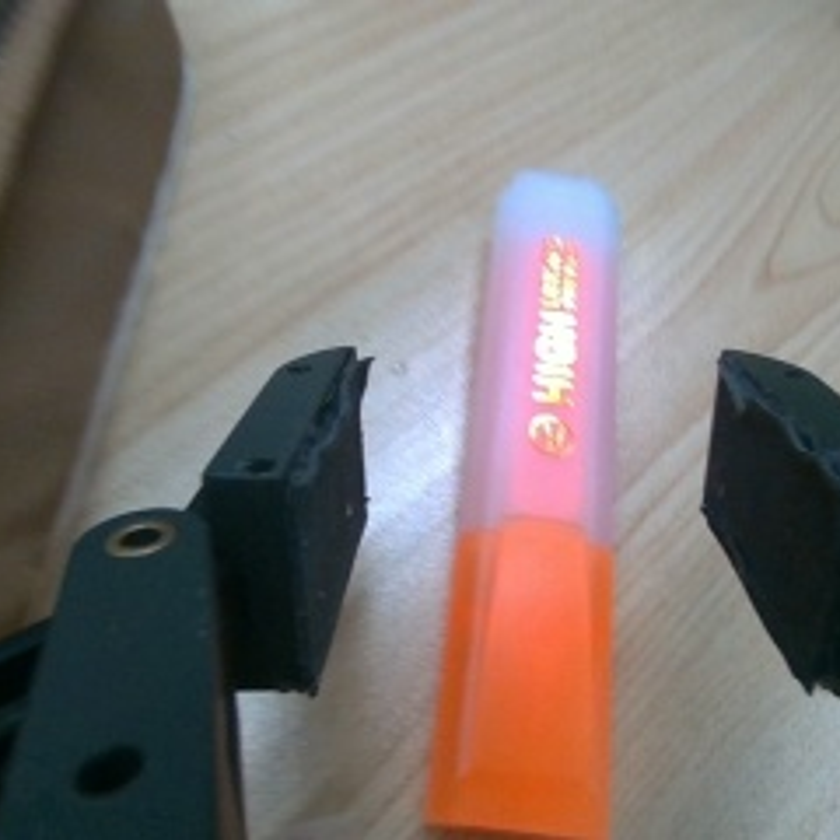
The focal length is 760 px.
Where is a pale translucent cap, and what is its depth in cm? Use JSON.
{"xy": [544, 509], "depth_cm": 11.8}
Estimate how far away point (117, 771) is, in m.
0.050
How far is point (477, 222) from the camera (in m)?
0.165
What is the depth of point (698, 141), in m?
0.190
